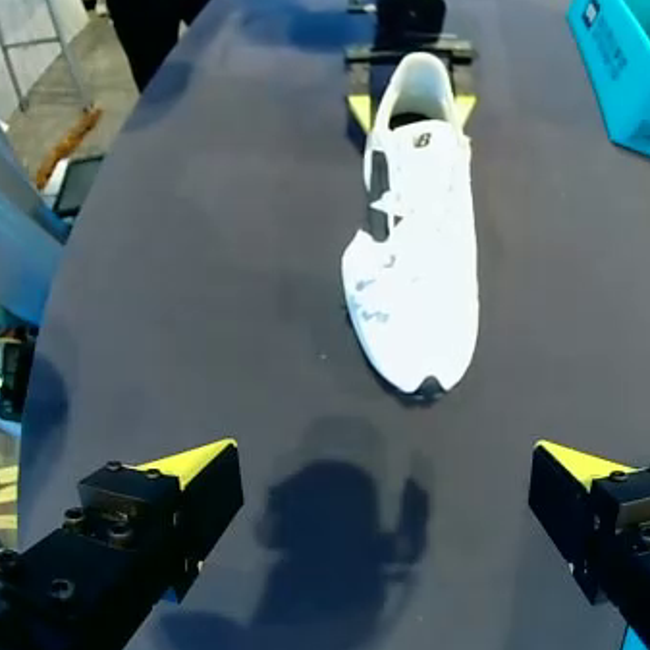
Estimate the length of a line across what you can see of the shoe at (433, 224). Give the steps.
True size ≈ 8.9 cm
Endpoints: (361, 228), (473, 223)
Size in the image = sqrt((473 - 361)^2 + (228 - 223)^2) = 112 px
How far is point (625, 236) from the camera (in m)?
0.412
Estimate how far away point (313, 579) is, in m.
0.273
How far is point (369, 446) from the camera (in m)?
0.317
